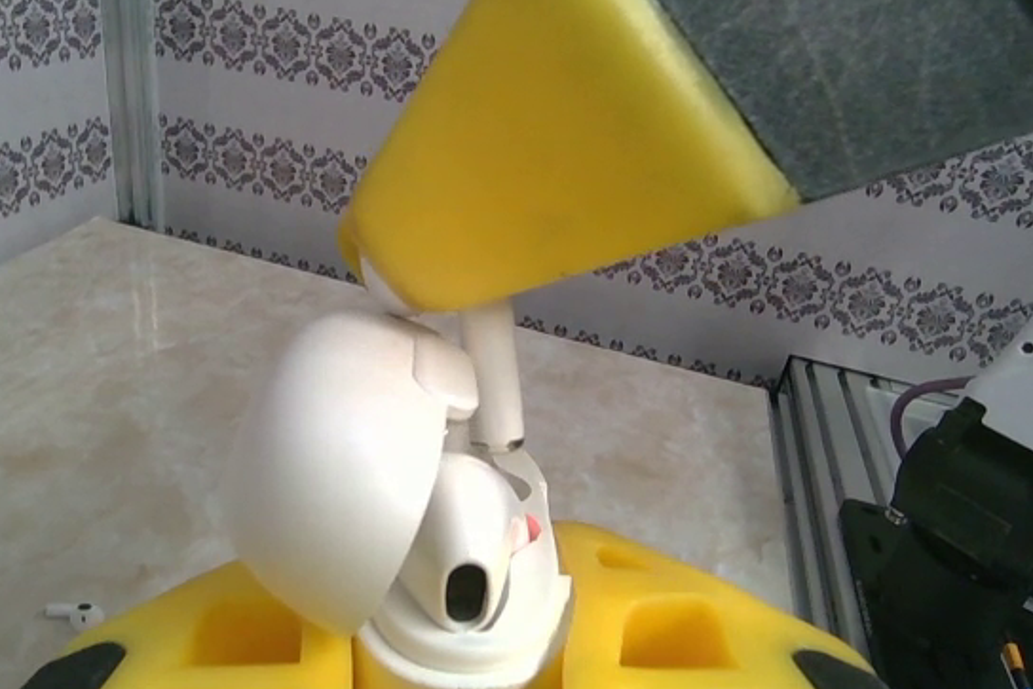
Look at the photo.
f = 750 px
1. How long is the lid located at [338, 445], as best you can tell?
Approx. 2.9 centimetres
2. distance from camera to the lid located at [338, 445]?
Approx. 6.0 centimetres
